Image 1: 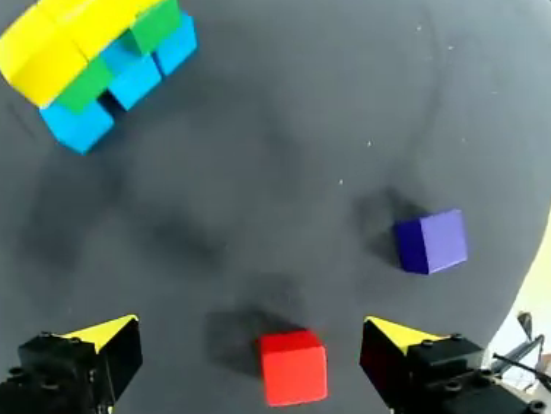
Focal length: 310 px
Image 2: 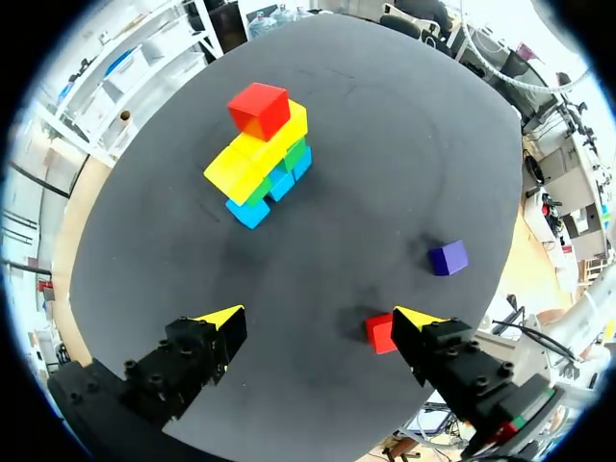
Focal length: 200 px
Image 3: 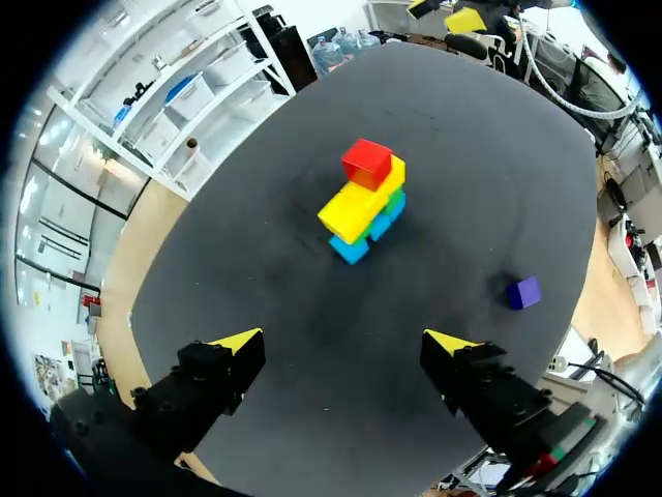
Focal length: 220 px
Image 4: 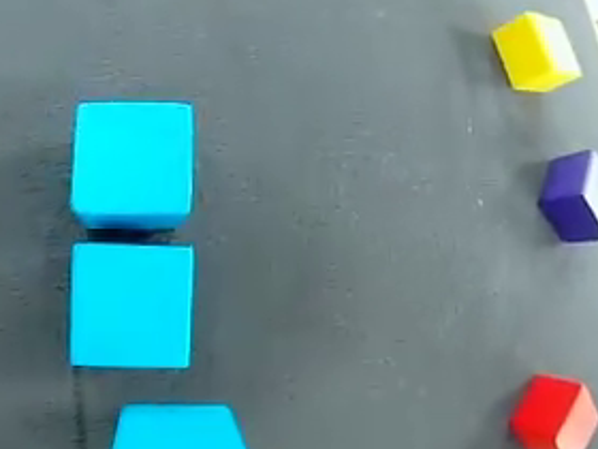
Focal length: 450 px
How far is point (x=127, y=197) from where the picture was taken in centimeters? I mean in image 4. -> 10.4 cm
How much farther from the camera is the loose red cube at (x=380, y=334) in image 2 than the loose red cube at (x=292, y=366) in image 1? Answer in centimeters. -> 3.0 cm
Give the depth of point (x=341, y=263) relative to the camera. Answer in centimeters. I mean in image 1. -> 17.0 cm
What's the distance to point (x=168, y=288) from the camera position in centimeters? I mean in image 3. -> 33.5 cm
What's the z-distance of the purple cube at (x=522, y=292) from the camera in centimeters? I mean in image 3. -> 17.4 cm
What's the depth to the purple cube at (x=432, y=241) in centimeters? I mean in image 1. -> 14.6 cm
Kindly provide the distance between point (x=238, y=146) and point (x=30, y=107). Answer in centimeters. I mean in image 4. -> 7.0 cm
